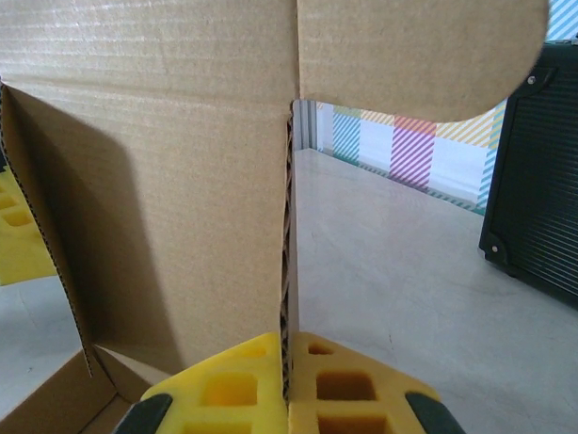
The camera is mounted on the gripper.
> how far away is point (x=535, y=249) from the camera in this shot
I need it in m.
Around 0.336 m.
> I'd like the distance from the camera to point (x=321, y=317). I need it in m.
Around 0.341 m.
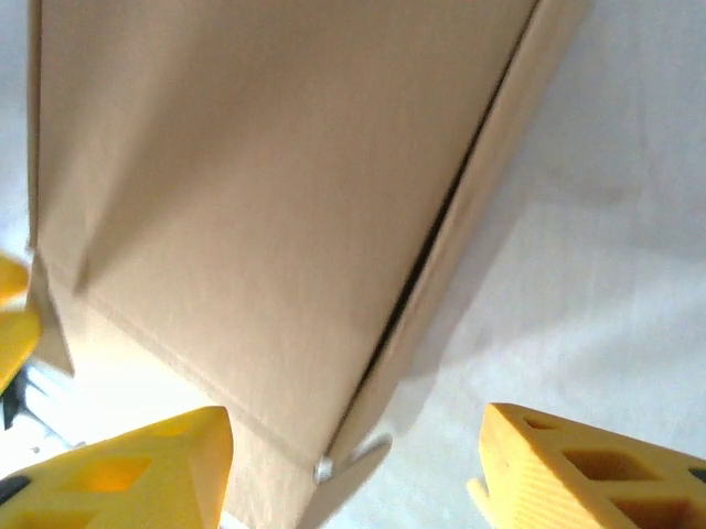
> how far away is point (x=539, y=255) from the camera in this shot
I need it in m.
Around 0.141 m.
> I'd like the distance from the camera to point (x=440, y=493). I need it in m.
Around 0.184 m.
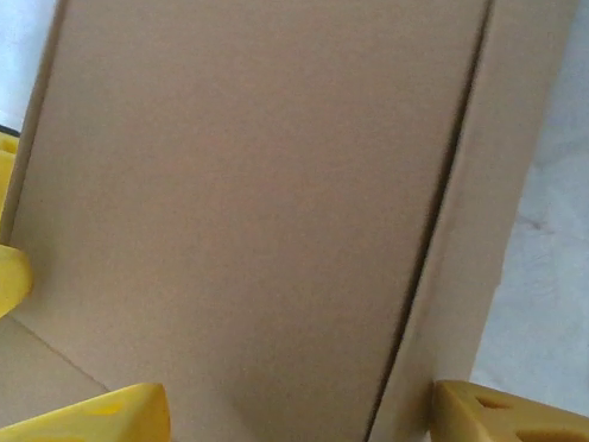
> how far away is point (x=416, y=219) from the camera in this shot
I need it in m.
Around 0.084 m.
> I'd like the distance from the camera to point (x=273, y=300). I need it in m.
Around 0.097 m.
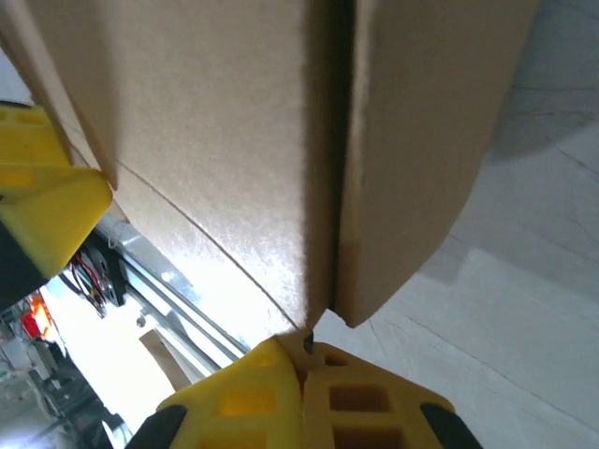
> how far away is point (x=289, y=209) from the camera in this shot
I need it in m.
Around 0.061 m.
> I'd like the distance from the camera to point (x=400, y=69). I need it in m.
Around 0.047 m.
